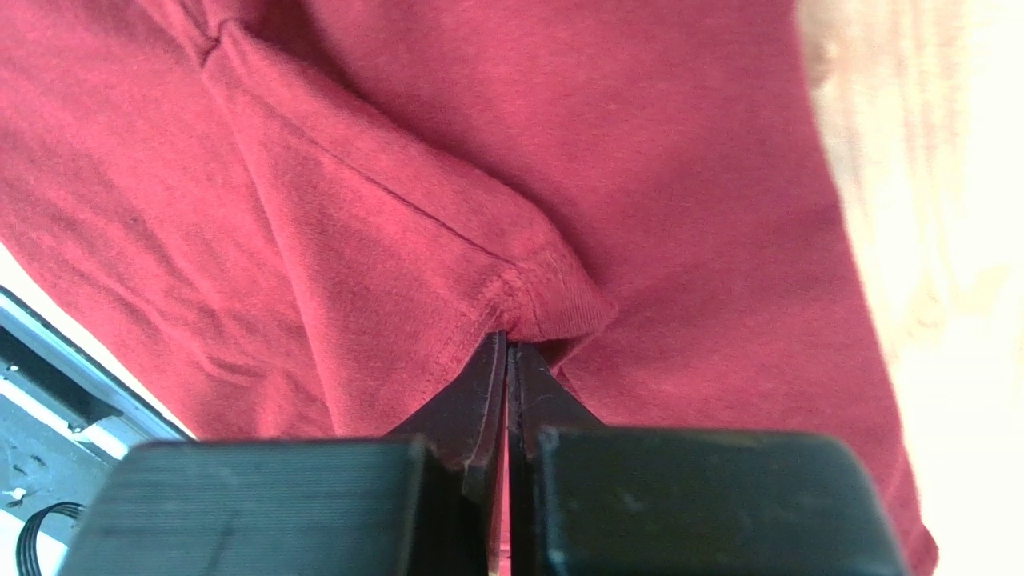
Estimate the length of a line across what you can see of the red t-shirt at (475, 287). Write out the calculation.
Real span ≈ 24.1 cm
Endpoints: (42, 287), (859, 287)
Apparent span = 859 − 42 = 817 px
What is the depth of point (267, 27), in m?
0.118
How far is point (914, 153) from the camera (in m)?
0.119
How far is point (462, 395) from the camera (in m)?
0.097
